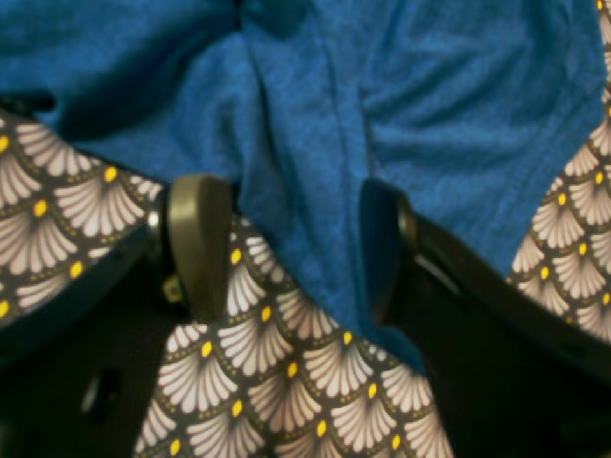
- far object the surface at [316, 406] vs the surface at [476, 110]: surface at [476, 110]
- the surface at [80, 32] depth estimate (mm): 119
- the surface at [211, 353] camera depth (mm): 141
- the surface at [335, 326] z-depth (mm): 152
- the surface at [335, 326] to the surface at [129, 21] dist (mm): 142
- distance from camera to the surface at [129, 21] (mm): 121
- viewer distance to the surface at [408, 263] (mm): 84
